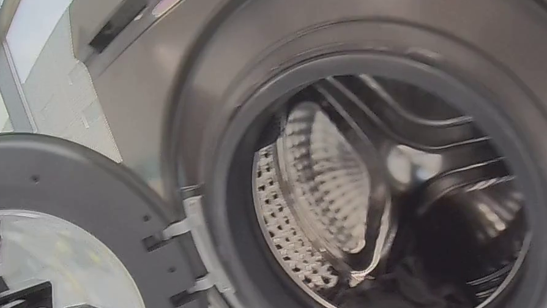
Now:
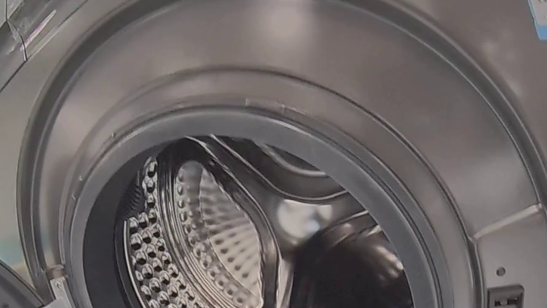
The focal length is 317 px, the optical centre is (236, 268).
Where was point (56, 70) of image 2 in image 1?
[218, 7]
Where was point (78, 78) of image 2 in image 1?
[240, 15]
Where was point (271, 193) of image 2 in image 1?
[386, 140]
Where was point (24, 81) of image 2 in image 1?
[181, 16]
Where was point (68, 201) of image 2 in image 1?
[218, 126]
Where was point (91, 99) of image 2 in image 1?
[252, 35]
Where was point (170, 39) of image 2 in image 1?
out of view
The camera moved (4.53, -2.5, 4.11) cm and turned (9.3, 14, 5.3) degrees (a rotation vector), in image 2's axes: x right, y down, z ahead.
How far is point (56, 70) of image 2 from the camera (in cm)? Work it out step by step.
In image 1: (218, 7)
Lens distortion: too large to triangulate
Depth ≈ 19.2 cm
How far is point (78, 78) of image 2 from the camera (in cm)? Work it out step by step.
In image 1: (240, 15)
Lens distortion: too large to triangulate
Depth ≈ 19.4 cm
